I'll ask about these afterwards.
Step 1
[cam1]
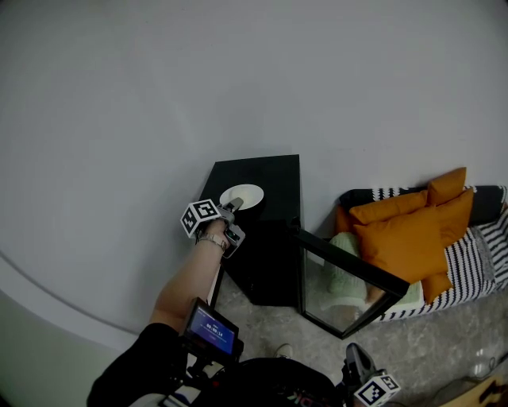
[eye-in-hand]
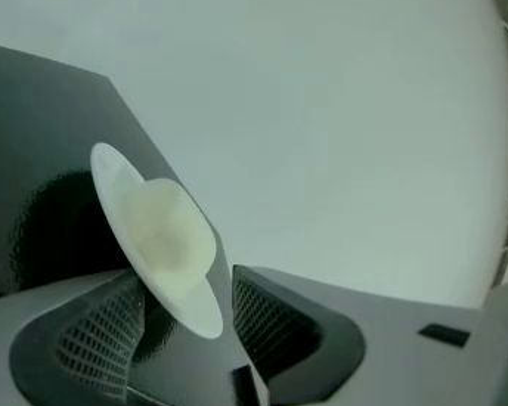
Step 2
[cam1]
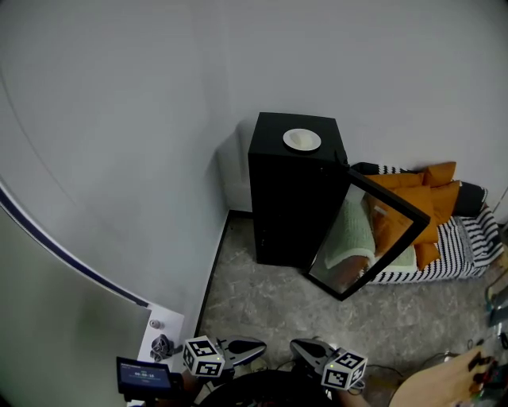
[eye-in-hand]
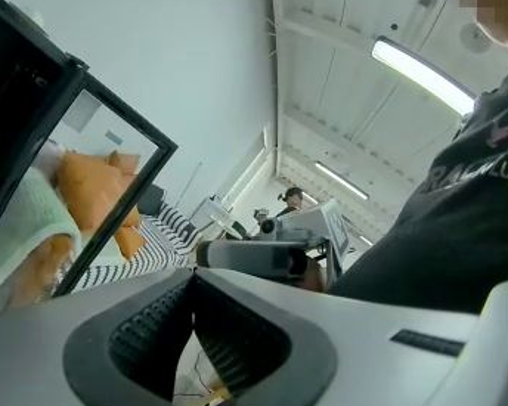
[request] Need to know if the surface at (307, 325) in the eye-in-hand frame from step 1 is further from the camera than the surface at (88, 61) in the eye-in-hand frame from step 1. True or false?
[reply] False
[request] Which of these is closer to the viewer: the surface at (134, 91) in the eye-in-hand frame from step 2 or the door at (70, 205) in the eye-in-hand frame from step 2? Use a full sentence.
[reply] Of the surface at (134, 91) in the eye-in-hand frame from step 2 and the door at (70, 205) in the eye-in-hand frame from step 2, the camera is closer to the door at (70, 205) in the eye-in-hand frame from step 2.
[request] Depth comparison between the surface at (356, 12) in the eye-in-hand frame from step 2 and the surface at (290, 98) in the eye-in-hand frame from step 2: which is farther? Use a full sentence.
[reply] As for the surface at (356, 12) in the eye-in-hand frame from step 2 and the surface at (290, 98) in the eye-in-hand frame from step 2, the farther away is the surface at (290, 98) in the eye-in-hand frame from step 2.
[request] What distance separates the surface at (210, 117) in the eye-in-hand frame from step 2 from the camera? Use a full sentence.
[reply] The camera is separated from the surface at (210, 117) in the eye-in-hand frame from step 2 by 216.5 cm.
